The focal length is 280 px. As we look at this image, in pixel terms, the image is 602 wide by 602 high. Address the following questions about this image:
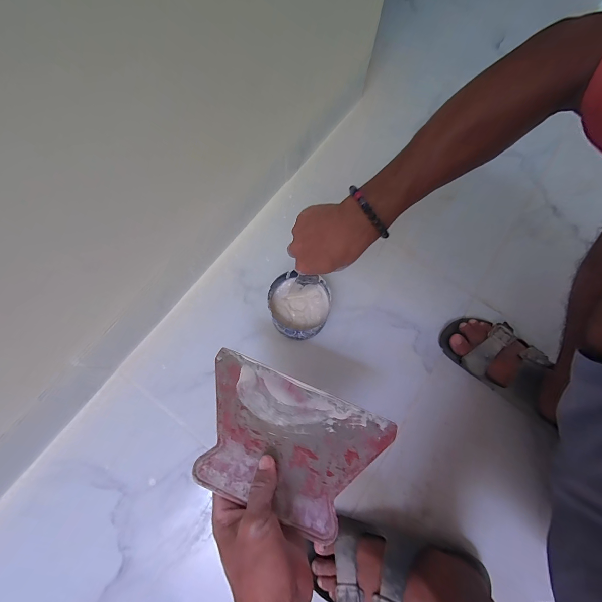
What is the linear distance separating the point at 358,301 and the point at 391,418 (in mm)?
211

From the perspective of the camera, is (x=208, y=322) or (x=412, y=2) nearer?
(x=208, y=322)

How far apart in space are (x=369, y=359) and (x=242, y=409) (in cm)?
28.0

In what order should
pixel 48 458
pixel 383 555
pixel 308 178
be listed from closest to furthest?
pixel 383 555, pixel 48 458, pixel 308 178

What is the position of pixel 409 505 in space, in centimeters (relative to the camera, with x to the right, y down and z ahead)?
(17.1, 32.2, 44.5)

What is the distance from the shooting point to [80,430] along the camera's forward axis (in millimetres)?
463

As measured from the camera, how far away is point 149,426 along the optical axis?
1.537ft

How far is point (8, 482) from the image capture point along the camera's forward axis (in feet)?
1.412

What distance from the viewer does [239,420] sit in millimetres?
300

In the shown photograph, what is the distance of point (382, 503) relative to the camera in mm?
443

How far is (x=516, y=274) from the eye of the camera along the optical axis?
557 millimetres

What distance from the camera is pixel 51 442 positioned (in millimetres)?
455

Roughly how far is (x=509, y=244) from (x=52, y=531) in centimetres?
93.3

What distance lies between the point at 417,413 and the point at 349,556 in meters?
0.230

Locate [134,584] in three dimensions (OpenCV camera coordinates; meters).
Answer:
(-0.237, 0.403, 0.403)

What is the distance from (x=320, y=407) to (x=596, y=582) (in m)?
0.267

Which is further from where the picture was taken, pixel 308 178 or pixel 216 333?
pixel 308 178

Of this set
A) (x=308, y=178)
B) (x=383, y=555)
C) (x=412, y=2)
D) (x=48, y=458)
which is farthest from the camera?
(x=412, y=2)

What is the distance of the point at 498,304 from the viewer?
542 mm

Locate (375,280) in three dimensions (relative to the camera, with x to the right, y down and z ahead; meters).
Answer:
(0.142, -0.040, 0.541)

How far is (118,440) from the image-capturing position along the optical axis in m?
0.462

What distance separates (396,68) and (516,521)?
1294 millimetres

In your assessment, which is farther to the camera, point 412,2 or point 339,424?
point 412,2
